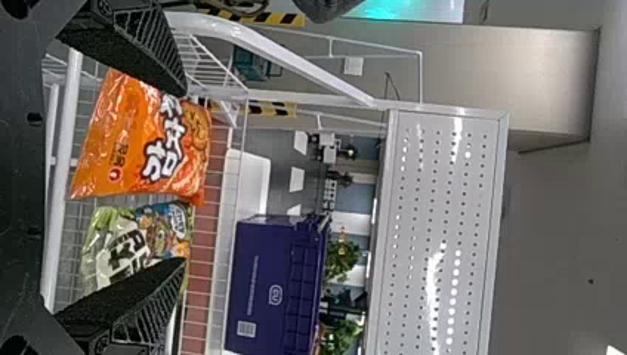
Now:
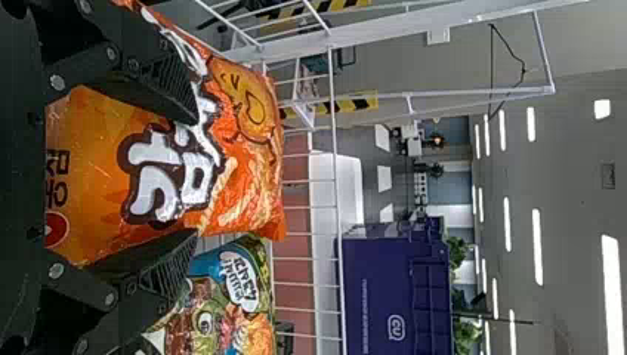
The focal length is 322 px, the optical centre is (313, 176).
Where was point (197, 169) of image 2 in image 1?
[171, 159]
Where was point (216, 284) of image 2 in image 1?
[167, 219]
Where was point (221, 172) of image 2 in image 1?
[180, 162]
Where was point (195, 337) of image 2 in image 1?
[156, 239]
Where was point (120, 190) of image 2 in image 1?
[141, 163]
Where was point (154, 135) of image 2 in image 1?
[158, 142]
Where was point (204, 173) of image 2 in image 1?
[173, 162]
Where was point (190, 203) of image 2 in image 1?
[164, 174]
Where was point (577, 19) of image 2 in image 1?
[449, 83]
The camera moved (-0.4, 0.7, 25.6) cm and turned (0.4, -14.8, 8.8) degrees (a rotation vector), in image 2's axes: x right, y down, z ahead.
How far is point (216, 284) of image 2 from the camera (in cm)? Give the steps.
Same point in image 1: (167, 219)
Lens distortion: small
Without the rotation = (167, 219) rotated by (-0.4, 14.8, -8.8) degrees = (266, 232)
Parallax in y = 232 - 284 = -52 px
Pixels from centre = 232 - 176 = 56 px
Depth = (focal length * move down - pixels from centre * move ahead) / parallax = (322 * 0.7 - 56 * 25.6) / (-52) = (225.4 - 1433.6) / (-52) = -1208.2 / (-52) = 23.2 cm
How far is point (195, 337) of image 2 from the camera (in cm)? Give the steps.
Same point in image 1: (156, 239)
Lens distortion: small
Without the rotation = (156, 239) rotated by (-0.4, 14.8, -8.8) degrees = (259, 252)
Parallax in y = 252 - 337 = -85 px
Pixels from centre = 252 - 176 = 76 px
Depth = (focal length * move down - pixels from centre * move ahead) / parallax = (322 * 0.7 - 76 * 25.6) / (-85) = (225.4 - 1945.6) / (-85) = -1720.2 / (-85) = 20.2 cm
